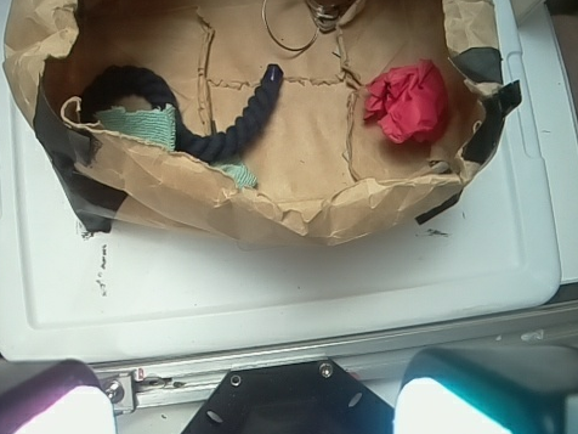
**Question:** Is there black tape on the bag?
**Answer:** Yes, there is black tape on the bag.

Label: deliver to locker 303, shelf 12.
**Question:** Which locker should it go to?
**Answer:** It should go to locker 303.

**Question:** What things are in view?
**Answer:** In view are a brown paper bag with black tape, a dark blue rope, a crumpled red item, some green fabric, a thin metal ring, a white plastic surface, a metal rail and part of a black gripper.

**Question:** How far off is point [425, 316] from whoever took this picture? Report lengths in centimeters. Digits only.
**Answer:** 28.9

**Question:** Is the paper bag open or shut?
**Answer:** The paper bag is open.

